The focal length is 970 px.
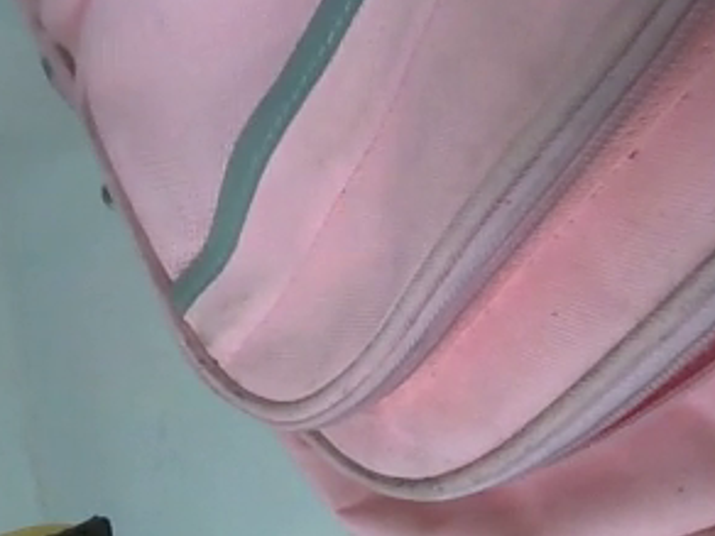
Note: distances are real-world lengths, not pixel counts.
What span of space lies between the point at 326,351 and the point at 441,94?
0.067 meters

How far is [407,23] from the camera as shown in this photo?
17.3cm

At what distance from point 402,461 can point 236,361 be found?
4.7 centimetres

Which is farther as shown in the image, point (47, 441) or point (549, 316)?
point (47, 441)

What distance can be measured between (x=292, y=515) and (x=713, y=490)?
255mm

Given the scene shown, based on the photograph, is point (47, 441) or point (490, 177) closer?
point (490, 177)

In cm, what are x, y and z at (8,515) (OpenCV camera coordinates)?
(-20.9, 14.9, 60.8)

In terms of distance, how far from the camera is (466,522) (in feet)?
0.764

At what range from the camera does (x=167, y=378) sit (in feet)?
1.543

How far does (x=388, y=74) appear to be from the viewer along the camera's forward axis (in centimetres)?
18.0

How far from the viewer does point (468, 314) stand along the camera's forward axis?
192 mm

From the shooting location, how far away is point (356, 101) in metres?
0.187

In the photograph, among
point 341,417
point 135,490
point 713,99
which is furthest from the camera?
point 135,490

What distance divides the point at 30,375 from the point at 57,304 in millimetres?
55

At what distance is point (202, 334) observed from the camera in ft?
0.801

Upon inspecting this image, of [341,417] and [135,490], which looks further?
[135,490]

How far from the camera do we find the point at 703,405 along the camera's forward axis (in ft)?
0.600

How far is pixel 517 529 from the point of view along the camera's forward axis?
0.222 m

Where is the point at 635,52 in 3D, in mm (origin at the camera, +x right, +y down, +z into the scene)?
(43, -33, 145)

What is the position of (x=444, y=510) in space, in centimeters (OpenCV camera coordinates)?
(2.2, 5.9, 23.8)

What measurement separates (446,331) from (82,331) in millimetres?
368

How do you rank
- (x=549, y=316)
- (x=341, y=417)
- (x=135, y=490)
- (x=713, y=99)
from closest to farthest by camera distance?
(x=713, y=99) < (x=549, y=316) < (x=341, y=417) < (x=135, y=490)
